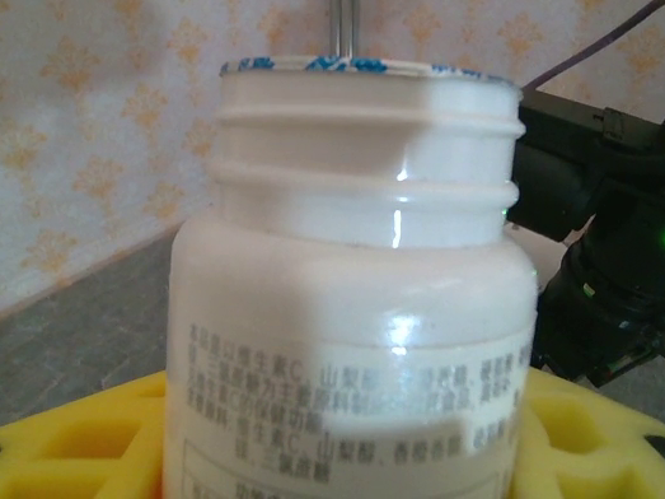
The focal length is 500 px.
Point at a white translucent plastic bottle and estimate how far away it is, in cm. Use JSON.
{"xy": [354, 294], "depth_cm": 5.0}
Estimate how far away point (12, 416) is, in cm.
39.7
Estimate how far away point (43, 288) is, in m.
0.539
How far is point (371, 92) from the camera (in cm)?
5.2
